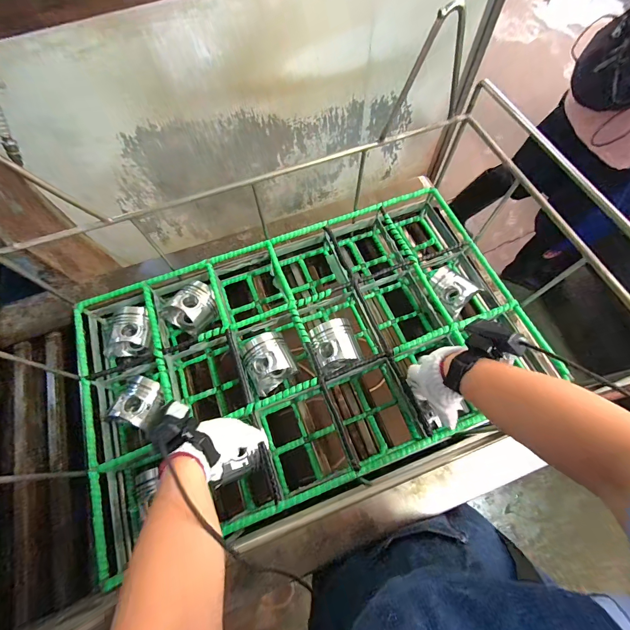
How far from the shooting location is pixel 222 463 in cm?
48.7

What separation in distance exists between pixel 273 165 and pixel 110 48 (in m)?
0.541

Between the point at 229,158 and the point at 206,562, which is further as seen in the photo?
the point at 229,158

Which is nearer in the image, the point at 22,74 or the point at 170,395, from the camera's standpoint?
the point at 170,395

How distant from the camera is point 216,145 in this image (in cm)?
103.5

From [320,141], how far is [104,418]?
3.555 feet

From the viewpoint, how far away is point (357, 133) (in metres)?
1.183

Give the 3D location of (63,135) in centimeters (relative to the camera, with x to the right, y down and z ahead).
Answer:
(-68.1, -48.6, 85.1)

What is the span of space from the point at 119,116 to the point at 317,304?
77.7 centimetres

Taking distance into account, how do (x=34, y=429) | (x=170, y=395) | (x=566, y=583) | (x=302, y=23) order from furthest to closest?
(x=566, y=583)
(x=302, y=23)
(x=34, y=429)
(x=170, y=395)

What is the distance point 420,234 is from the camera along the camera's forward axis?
2.765 ft

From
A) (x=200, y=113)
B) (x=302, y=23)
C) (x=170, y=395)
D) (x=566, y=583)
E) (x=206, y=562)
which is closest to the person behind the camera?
(x=206, y=562)

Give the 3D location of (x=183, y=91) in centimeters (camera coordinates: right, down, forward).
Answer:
(-36.3, -61.6, 86.4)

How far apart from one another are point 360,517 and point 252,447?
21.4cm

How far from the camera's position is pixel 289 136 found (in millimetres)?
1097

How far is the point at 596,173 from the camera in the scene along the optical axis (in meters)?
0.950

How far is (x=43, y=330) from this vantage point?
2.281ft

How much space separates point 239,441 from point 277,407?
135mm

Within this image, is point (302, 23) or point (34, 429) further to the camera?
point (302, 23)

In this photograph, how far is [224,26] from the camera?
0.779 metres

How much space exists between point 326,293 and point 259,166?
0.775 m

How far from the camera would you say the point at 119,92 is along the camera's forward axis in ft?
2.677

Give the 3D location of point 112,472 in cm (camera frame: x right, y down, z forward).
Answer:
(-34.8, 26.9, 53.8)
